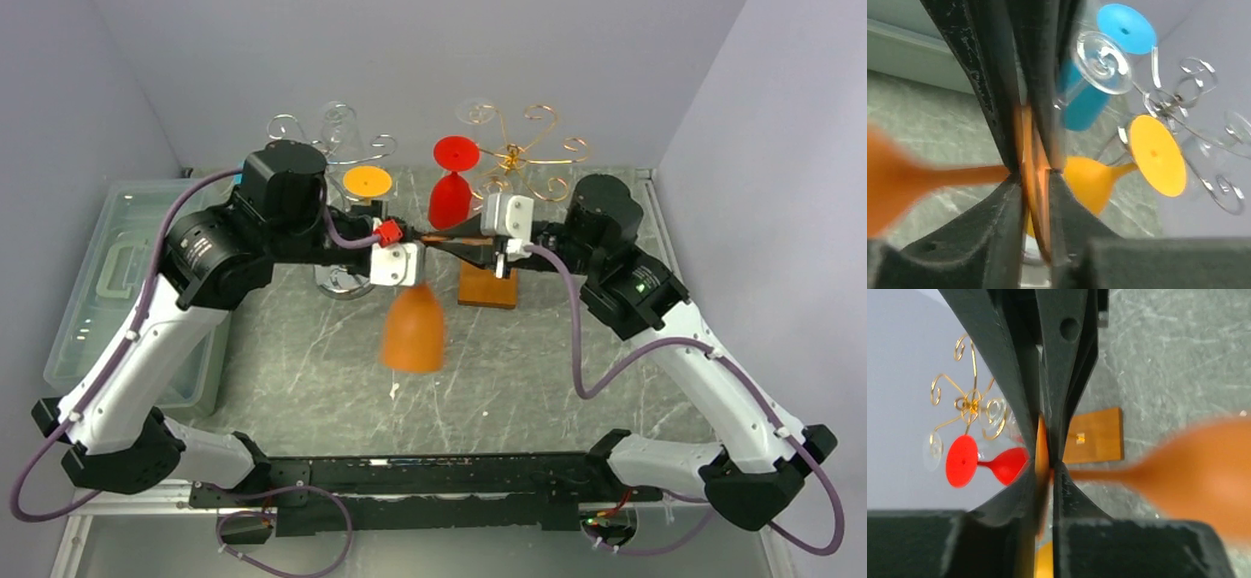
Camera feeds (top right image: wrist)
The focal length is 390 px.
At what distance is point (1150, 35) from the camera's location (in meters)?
0.45

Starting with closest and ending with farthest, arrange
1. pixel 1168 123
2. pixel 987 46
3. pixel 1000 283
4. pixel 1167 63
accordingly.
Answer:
pixel 1000 283
pixel 987 46
pixel 1168 123
pixel 1167 63

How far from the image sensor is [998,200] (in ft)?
0.36

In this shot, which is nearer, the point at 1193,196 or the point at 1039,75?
the point at 1039,75

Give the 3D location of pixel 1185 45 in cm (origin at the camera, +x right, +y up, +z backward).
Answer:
(28.2, 22.2, -86.8)

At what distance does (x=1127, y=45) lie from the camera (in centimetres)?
43.0

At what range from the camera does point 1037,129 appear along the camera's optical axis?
13.3 centimetres

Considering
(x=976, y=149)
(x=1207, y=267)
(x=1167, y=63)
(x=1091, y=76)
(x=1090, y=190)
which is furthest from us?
(x=1167, y=63)

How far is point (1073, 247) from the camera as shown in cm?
7.8

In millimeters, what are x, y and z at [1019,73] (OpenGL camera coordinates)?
(-13, 23, -123)

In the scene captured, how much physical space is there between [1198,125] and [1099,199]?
485 mm

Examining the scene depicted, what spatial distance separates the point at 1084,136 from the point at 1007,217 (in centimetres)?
72.7

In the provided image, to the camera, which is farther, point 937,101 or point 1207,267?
point 937,101

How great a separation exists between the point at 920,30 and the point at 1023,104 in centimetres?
50.8

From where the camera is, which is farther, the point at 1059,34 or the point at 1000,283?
the point at 1059,34

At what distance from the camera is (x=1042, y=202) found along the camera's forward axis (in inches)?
5.09

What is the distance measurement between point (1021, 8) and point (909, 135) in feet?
1.80

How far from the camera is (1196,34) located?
84.2 cm

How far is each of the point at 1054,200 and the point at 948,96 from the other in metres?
0.62

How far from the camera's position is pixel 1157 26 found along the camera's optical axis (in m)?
0.90

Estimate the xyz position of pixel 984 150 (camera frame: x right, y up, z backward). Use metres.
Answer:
(-0.129, -0.010, -0.669)

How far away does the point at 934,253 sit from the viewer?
0.07 m

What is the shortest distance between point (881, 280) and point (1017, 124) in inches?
3.73
